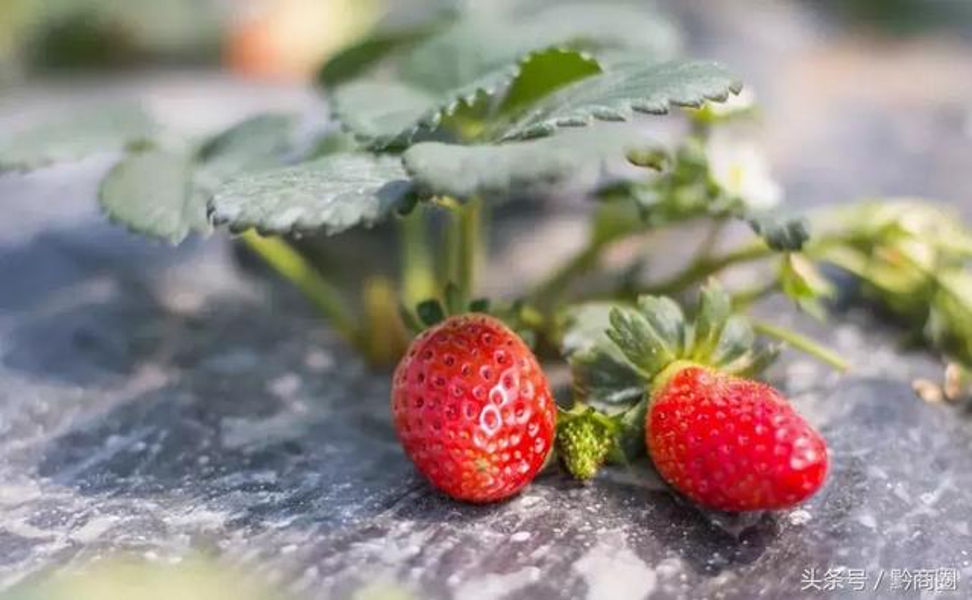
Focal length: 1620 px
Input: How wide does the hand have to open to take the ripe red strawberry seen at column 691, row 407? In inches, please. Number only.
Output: 1.2
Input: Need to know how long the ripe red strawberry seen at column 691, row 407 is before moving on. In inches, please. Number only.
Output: 1.9
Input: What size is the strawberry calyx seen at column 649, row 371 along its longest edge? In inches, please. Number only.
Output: 1.6
